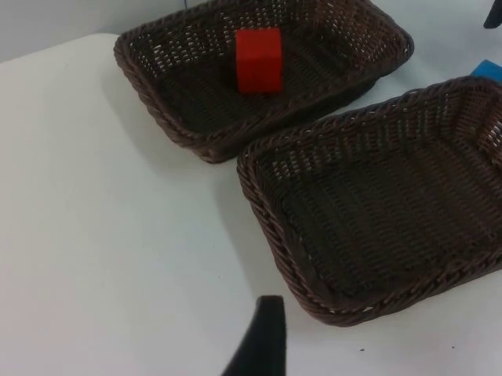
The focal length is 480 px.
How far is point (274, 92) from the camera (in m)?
0.549
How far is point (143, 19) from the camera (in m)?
0.660
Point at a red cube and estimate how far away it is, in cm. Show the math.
Location: (259, 50)
Endpoints: (258, 29), (260, 91)
Apparent size = sqrt((260 - 258)^2 + (91 - 29)^2) = 62 px
Physical size ≈ 6.7 cm
Distance from the camera = focal length * physical size / apparent size = 480 * 6.7 / 62 = 51.9 cm
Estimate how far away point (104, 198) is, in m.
0.493
